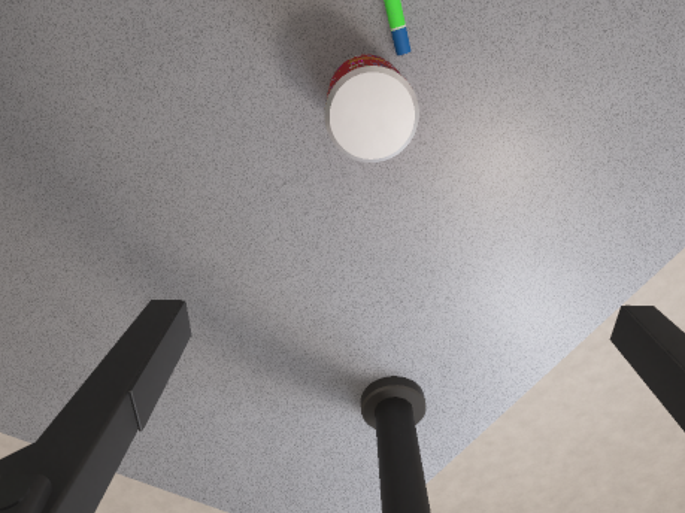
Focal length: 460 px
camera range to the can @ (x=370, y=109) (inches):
13.7
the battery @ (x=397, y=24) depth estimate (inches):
16.0
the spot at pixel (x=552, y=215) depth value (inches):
20.0
